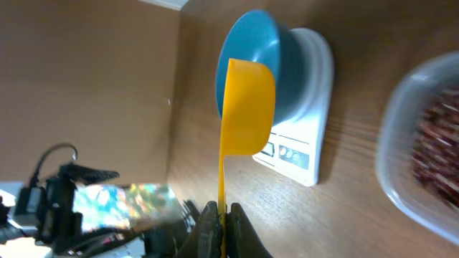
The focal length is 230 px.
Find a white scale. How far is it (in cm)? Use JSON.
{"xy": [289, 155], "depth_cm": 35.3}
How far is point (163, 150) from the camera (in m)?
1.104
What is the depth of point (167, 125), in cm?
109.3
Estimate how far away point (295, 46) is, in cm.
27.9
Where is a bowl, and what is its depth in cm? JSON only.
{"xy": [423, 203], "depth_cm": 21.6}
